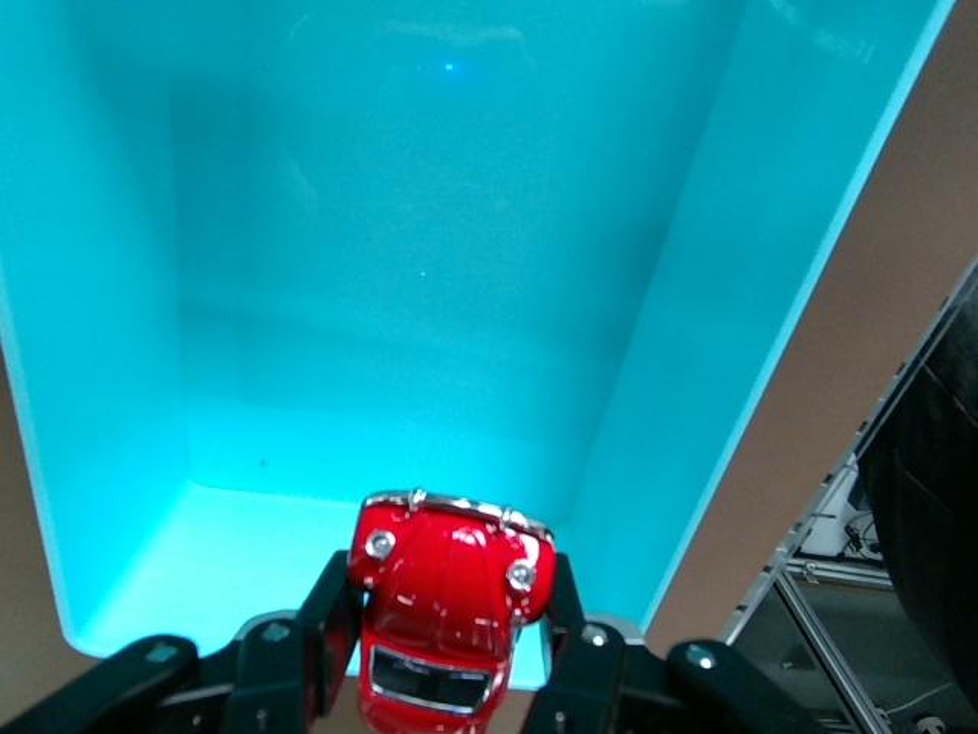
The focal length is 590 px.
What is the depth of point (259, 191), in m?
0.258
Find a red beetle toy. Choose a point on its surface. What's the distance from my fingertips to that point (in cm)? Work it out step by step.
Where the fingertips would meet: at (453, 584), depth ≈ 16.4 cm
Red beetle toy: at (456, 572), depth ≈ 12.2 cm
Ahead = object depth - fingertip depth = 12.2 - 16.4 = -4.2 cm
Right of the fingertips ≈ 0.3 cm
Down from the fingertips ≈ -1.8 cm
Straight-line distance = √(ahead² + right² + down²) = √((-4.2)² + 0.3² + (-1.8)²) = 4.6 cm
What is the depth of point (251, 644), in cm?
11.3
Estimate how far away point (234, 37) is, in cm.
22.9
